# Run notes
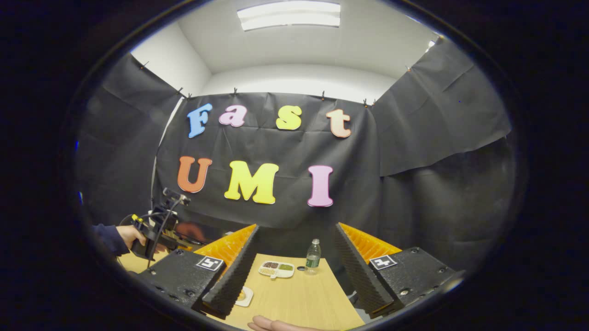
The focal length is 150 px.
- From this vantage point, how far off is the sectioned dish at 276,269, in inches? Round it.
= 21
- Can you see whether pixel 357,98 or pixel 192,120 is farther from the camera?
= pixel 357,98
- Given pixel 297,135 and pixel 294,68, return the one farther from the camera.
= pixel 294,68
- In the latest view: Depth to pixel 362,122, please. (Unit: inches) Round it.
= 42
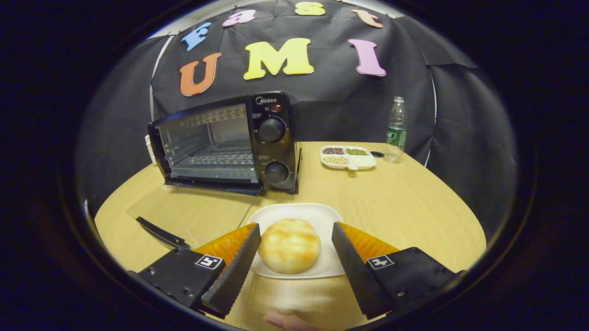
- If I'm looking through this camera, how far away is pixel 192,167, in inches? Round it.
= 11
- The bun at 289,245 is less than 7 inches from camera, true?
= yes
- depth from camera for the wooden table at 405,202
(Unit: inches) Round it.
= 9
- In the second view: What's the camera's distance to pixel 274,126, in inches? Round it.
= 8
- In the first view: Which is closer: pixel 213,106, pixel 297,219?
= pixel 297,219
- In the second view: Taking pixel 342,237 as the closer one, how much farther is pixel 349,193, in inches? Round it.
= 6
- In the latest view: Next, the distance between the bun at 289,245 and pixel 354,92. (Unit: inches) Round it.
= 29
